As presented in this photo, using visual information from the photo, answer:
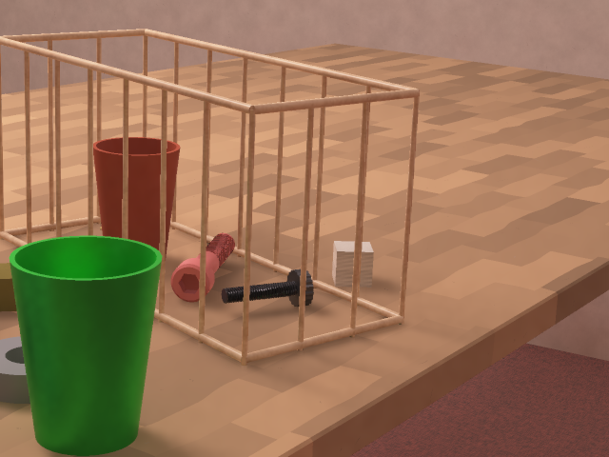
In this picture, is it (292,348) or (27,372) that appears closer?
(27,372)

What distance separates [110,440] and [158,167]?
1.157 feet

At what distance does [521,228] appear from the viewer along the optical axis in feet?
4.067

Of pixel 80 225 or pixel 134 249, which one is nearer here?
pixel 134 249

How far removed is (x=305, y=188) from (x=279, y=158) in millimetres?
182

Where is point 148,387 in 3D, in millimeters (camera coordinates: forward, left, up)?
(823, 100, -102)

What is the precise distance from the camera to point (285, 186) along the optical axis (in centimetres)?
136.1

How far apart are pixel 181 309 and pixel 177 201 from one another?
1.068 ft

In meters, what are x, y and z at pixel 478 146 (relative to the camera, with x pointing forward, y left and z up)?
(1.609, -0.219, 0.104)

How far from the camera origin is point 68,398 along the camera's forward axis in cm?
71.0

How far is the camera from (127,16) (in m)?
3.733

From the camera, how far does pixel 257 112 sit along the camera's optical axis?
0.820m

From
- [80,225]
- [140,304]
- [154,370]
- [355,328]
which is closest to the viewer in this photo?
[140,304]

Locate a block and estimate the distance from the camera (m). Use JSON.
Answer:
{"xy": [345, 264], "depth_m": 1.034}

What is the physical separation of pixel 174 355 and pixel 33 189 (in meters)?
0.477

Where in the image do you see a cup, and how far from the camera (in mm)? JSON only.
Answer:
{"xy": [138, 187], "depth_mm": 1034}

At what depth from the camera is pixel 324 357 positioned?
0.887 metres

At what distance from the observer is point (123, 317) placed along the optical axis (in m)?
0.700

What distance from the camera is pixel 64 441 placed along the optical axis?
0.721m
